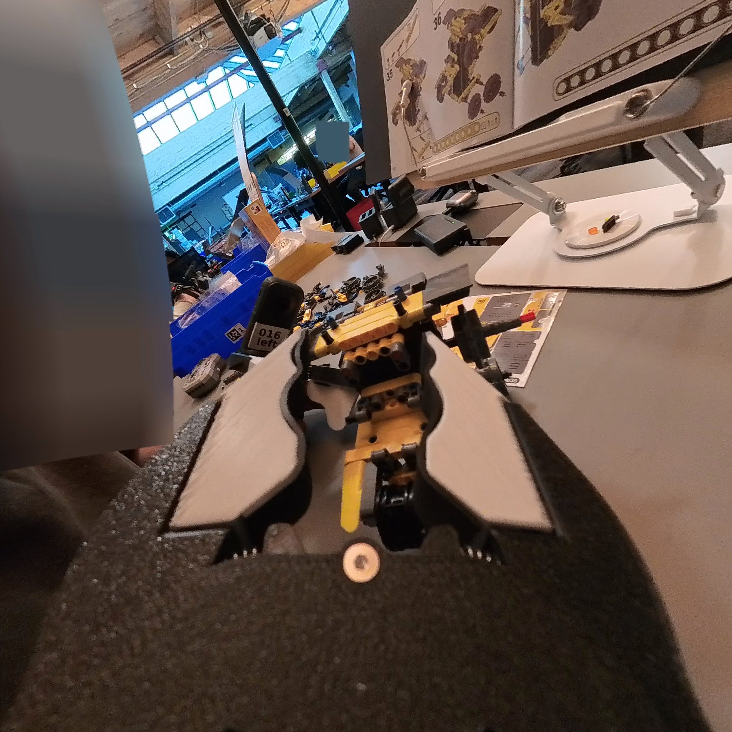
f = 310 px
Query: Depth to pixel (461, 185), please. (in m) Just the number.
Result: 2.29
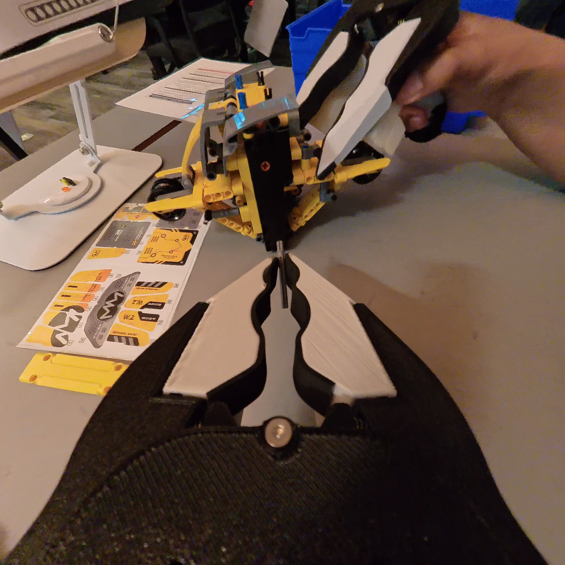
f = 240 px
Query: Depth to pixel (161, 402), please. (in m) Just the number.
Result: 0.06
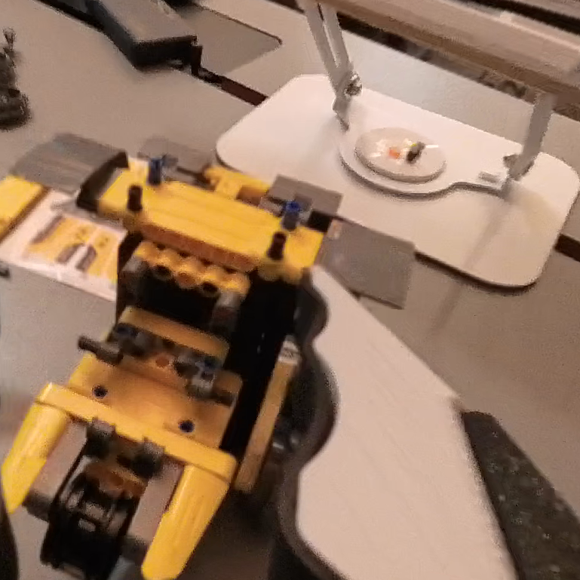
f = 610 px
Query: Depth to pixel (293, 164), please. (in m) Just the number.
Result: 0.44
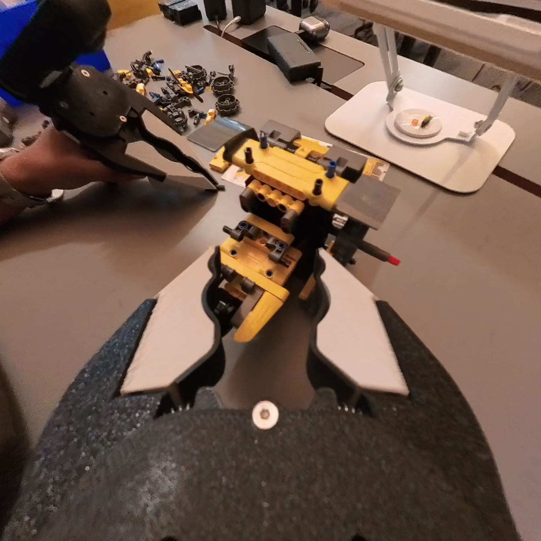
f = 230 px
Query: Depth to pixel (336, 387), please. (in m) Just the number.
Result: 0.07
